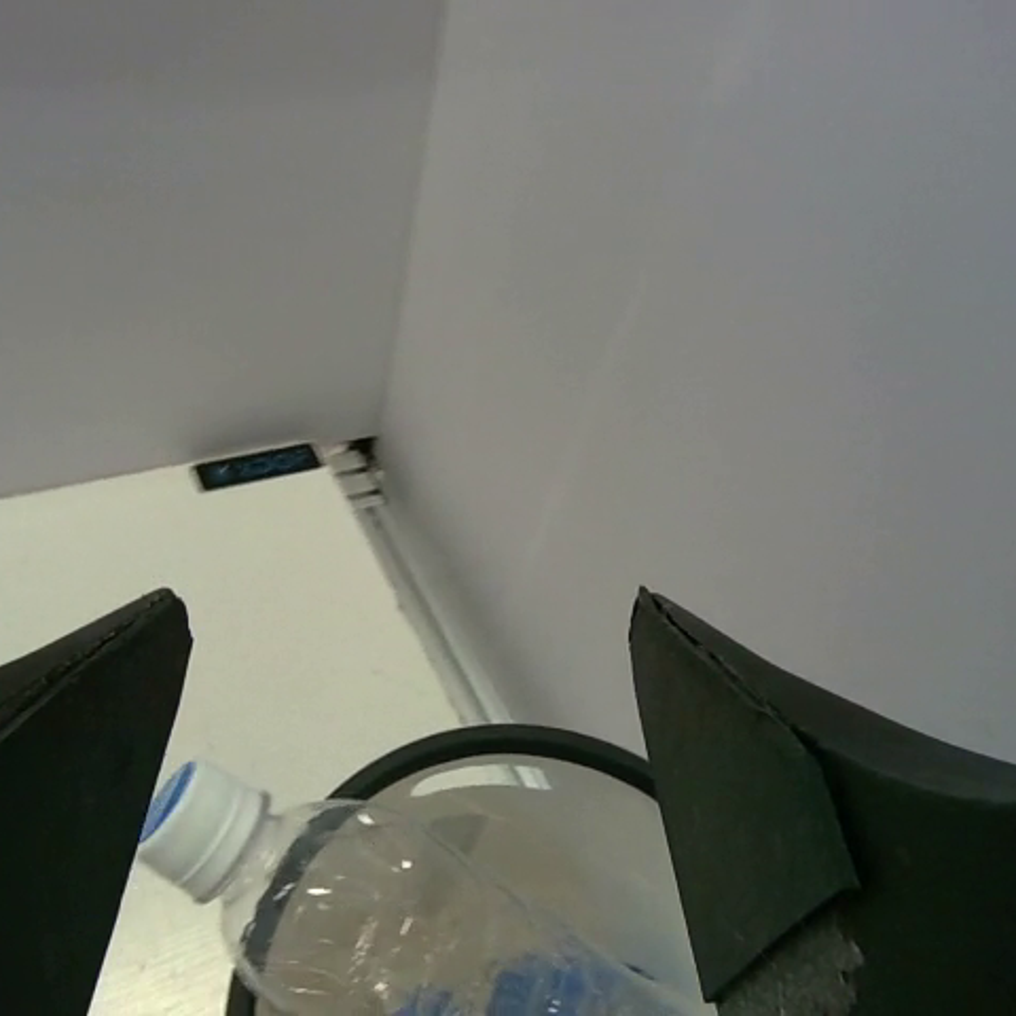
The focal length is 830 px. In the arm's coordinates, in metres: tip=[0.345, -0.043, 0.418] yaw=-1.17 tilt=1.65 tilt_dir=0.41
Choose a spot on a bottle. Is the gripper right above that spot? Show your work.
Bottle: pixel (299, 877)
Spot straight below the gripper: (345, 942)
Error right in the image ≈ -0.018 m
Error up in the image ≈ 0.015 m
Image right, in the arm's axes = (cos(yaw), sin(yaw)) = (cos(-1.17), sin(-1.17)) = (0.390, -0.921)
Image up, in the arm's axes = (-sin(yaw), cos(yaw)) = (0.921, 0.390)
Move = error right × image right + error up × image up = -0.018 × (0.390, -0.921) + 0.015 × (0.921, 0.390) = (0.007, 0.022) m
Goal = tip + move = (0.345, -0.043) + (0.007, 0.022) = (0.352, -0.021) m
Length of the move = √(0.007² + 0.022²) = 0.023 m
Lined up (within 0.02 m)? 0.023 ≥ 0.02, so no
